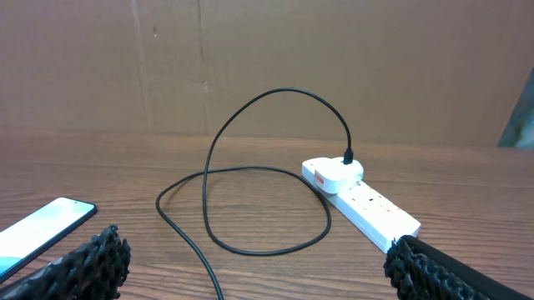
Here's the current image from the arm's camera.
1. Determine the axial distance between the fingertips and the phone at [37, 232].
193 millimetres ahead.
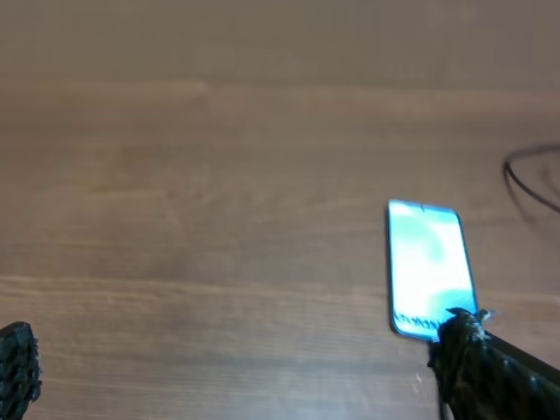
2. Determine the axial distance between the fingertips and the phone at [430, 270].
241 millimetres ahead.
